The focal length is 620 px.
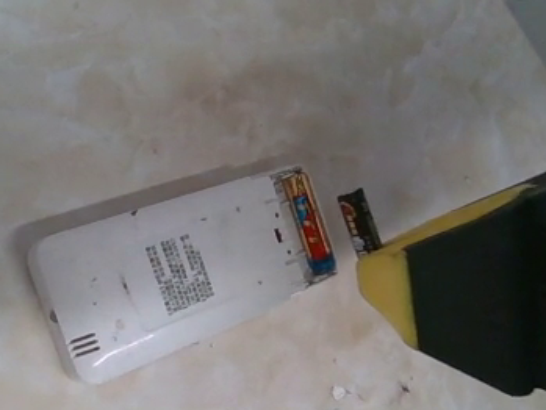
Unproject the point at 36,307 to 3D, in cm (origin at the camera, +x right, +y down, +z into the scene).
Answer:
(-8.2, 3.5, 20.3)

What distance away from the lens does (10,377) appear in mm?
192

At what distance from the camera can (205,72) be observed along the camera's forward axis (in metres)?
0.270

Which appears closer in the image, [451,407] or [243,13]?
[243,13]

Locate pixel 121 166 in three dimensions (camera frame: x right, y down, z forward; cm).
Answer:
(-5.9, -1.5, 23.5)

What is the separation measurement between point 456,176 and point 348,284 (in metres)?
0.105

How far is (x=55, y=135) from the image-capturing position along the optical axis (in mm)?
223

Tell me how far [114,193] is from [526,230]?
0.140 metres

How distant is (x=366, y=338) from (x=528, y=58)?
235 mm

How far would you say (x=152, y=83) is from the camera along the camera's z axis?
25.3cm

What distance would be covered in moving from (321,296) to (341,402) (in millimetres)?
48

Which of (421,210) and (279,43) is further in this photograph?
(421,210)

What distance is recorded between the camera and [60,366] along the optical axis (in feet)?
0.665

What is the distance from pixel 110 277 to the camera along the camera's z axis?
0.669 feet

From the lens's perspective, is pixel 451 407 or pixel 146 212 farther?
pixel 451 407

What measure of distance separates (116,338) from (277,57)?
158 mm

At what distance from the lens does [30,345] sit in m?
0.198

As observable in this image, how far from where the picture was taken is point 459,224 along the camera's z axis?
20.9 centimetres

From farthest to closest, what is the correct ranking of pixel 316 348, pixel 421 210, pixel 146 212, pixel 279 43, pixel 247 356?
pixel 421 210 > pixel 279 43 > pixel 316 348 > pixel 247 356 > pixel 146 212

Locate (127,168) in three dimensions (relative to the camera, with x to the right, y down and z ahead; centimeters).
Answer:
(-5.7, -1.4, 23.7)

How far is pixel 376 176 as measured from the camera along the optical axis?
31.8 cm

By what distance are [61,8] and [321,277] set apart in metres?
0.150

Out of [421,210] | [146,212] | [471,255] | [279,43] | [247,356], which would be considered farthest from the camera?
[421,210]
